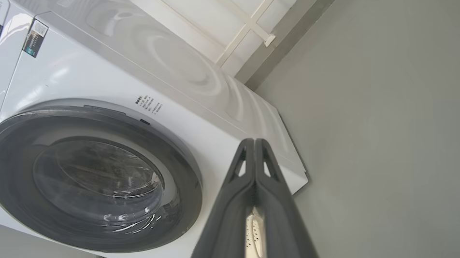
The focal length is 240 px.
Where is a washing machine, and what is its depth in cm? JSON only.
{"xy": [95, 120], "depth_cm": 41.3}
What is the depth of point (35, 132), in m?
0.43
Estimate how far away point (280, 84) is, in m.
1.08
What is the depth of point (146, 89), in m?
0.44
